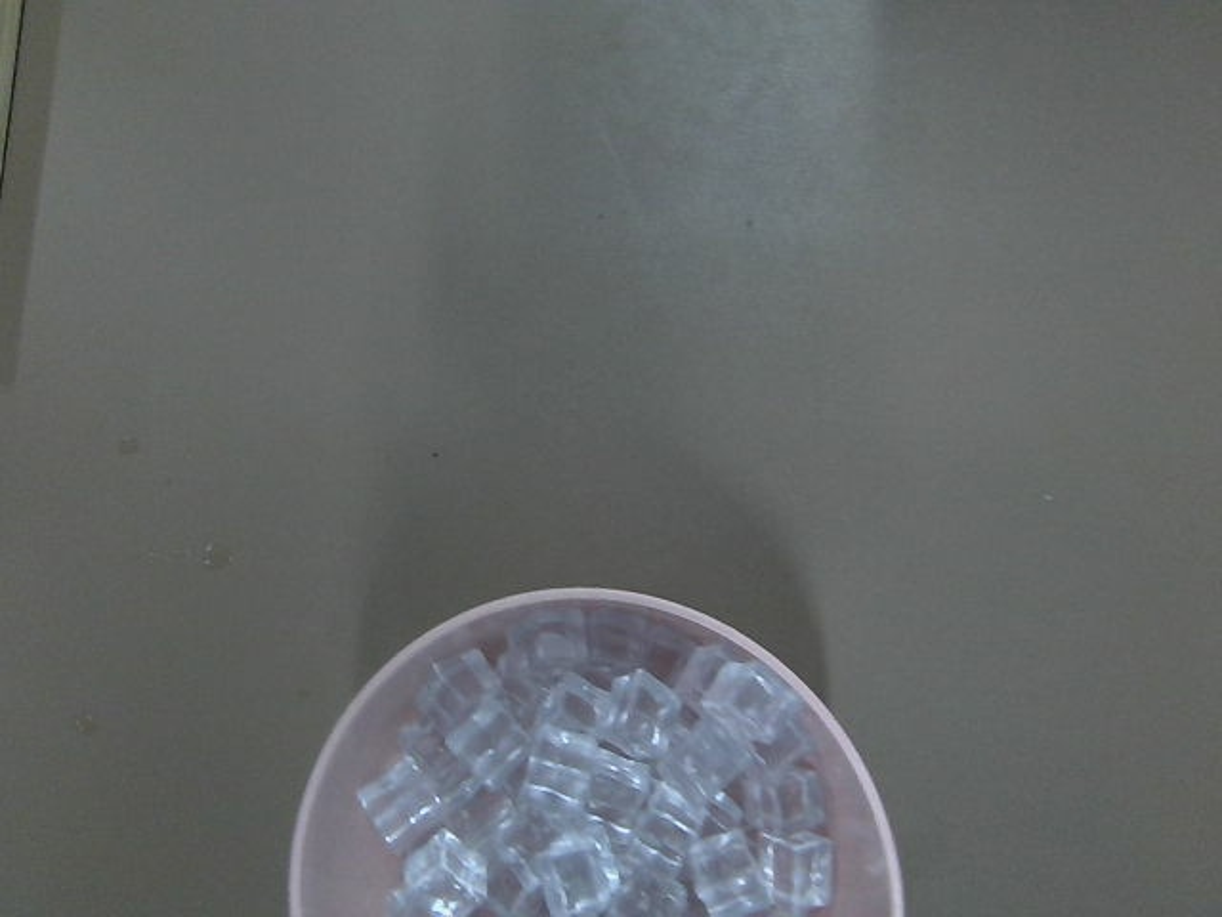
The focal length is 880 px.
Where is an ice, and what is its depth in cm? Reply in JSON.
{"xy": [795, 864], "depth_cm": 32.1}
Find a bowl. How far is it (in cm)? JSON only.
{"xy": [340, 868], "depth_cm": 31.3}
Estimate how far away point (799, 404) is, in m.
0.382
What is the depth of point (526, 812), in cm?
32.1
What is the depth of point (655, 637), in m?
0.332
